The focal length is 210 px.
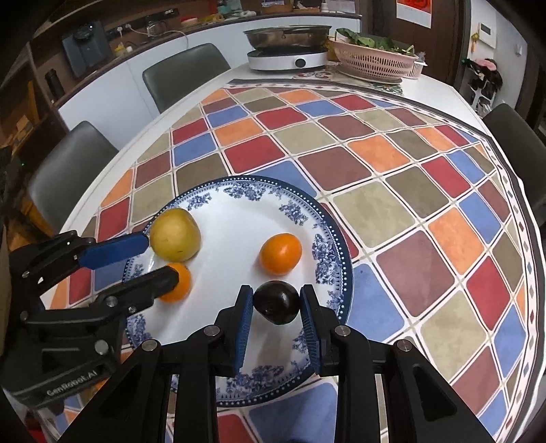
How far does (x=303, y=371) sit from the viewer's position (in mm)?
120

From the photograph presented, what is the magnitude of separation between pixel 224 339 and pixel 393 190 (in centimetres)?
22.3

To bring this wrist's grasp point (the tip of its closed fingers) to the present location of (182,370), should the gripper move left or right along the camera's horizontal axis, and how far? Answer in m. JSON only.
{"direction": "left", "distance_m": 0.031}

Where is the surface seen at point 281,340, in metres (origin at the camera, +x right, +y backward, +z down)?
(0.004, -0.140, 0.077)

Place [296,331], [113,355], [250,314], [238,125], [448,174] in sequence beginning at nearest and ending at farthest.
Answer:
[113,355]
[250,314]
[296,331]
[448,174]
[238,125]

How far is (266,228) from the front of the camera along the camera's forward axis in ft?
0.639

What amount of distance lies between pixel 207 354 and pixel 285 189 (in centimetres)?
16.9

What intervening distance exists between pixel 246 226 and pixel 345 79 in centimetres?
49.1

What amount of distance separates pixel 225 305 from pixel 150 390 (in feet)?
0.397

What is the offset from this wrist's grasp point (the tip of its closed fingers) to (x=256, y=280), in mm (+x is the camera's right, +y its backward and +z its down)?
(-17, -42, 2)

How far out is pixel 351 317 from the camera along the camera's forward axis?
0.149 metres

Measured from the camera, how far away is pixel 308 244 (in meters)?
0.177

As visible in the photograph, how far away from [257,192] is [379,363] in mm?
185

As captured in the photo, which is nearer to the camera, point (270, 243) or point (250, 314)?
point (250, 314)

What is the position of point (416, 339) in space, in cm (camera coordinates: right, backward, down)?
(11.5, -12.9, 8.6)

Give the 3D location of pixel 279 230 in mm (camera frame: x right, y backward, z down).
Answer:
(3, -191, -4)

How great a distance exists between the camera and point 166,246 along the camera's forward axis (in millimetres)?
157

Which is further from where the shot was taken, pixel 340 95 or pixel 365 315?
pixel 340 95

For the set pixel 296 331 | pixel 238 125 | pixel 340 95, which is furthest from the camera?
pixel 340 95

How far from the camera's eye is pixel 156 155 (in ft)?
1.008

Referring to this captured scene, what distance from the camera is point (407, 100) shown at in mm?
344

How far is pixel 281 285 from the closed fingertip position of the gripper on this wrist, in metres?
0.012

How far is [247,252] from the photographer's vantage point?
0.186 metres

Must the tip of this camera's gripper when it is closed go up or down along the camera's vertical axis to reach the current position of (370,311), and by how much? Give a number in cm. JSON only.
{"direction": "down", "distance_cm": 2.5}

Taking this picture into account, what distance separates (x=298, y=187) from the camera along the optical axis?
22.3 centimetres

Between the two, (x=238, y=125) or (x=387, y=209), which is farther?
(x=238, y=125)

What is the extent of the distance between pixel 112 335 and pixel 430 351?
21.8 centimetres
